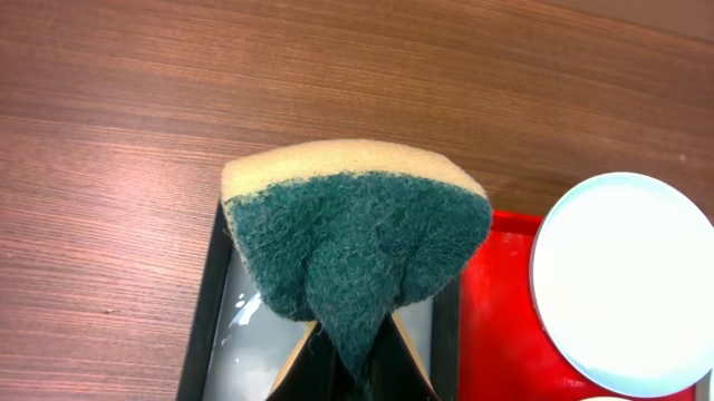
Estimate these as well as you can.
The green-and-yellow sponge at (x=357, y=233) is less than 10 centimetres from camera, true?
yes
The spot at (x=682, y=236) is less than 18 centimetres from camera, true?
no
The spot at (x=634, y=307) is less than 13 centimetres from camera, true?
no
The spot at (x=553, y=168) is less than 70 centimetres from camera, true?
yes
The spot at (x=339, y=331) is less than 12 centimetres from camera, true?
yes
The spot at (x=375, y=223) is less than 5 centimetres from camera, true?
no
